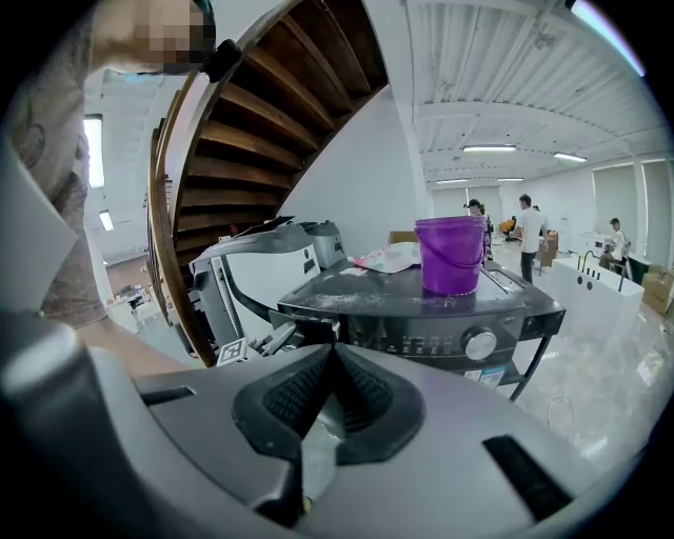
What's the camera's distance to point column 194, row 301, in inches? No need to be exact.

about 48 in

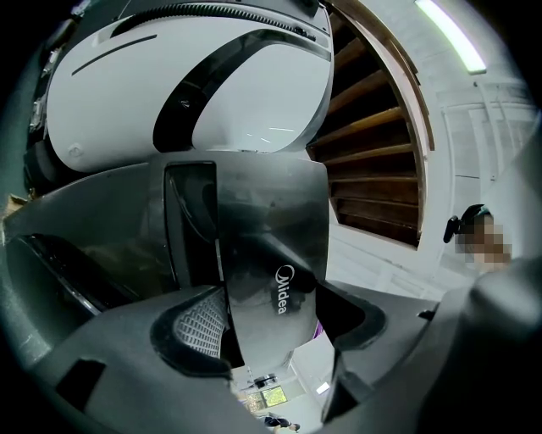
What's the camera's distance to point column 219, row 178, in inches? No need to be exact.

about 3 in

